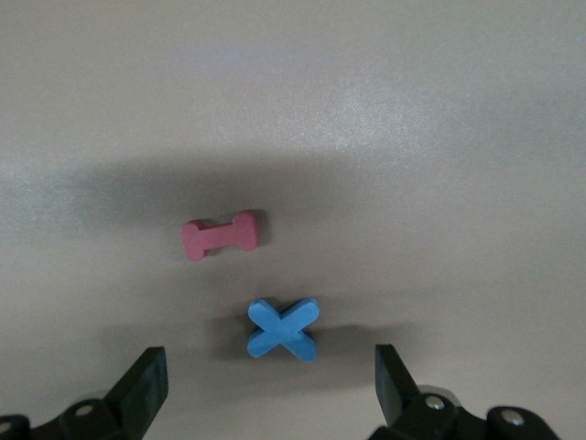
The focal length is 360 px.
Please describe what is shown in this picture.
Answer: A pink bone-shaped piece and a blue X-shaped piece lie on a pale, plain surface, with two black gripper fingers visible at the lower edge.
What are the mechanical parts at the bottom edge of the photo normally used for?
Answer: They are normally used for grasping and holding objects.
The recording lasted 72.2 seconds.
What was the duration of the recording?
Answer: The recording lasted 72.2 seconds.
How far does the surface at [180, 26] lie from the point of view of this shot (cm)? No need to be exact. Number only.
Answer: 15
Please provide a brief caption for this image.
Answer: Two colourful shapes on a pale surface
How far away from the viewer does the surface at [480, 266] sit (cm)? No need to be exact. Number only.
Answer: 16
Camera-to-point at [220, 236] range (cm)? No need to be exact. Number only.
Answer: 15
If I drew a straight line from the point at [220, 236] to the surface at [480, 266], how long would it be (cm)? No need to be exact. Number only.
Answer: 12
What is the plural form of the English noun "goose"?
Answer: The plural form of "goose" is "geese".
